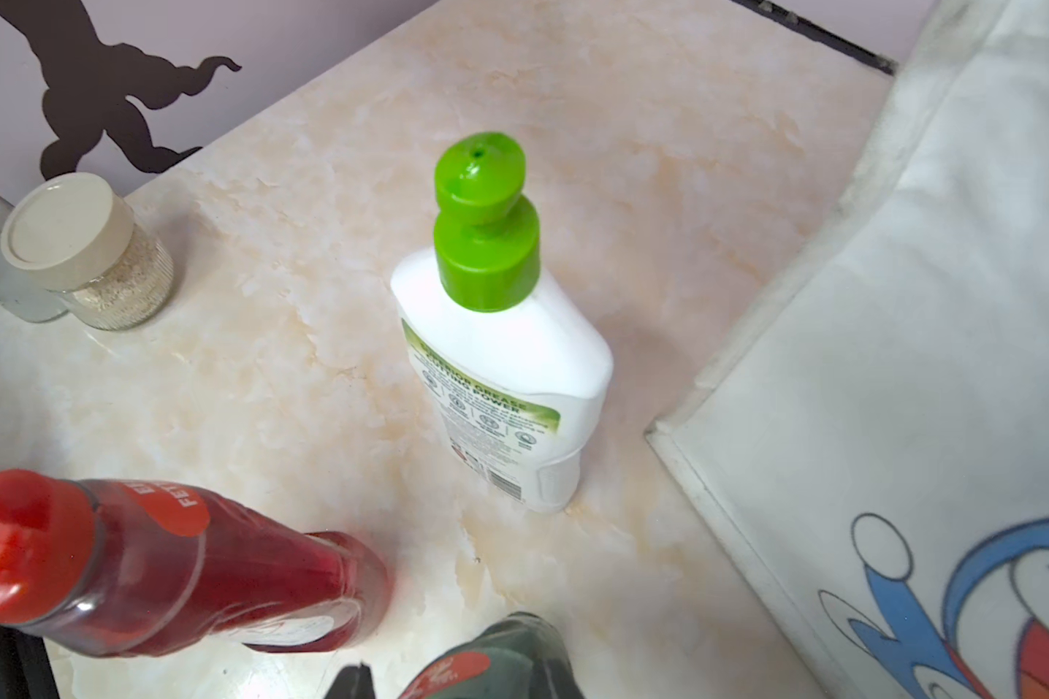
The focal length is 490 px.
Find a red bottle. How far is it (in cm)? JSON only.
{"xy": [118, 568], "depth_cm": 11.7}
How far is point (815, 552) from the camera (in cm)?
21.3
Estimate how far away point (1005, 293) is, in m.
0.12
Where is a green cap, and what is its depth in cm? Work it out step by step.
Pixel: (489, 221)
Endpoints: (435, 222), (538, 222)
Apparent span = 538 - 435 = 103 px
True span ≈ 2.8 cm
Depth = focal length · true span / apparent span = 490 · 2.8 / 103 = 13.3 cm
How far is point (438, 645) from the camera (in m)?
0.27
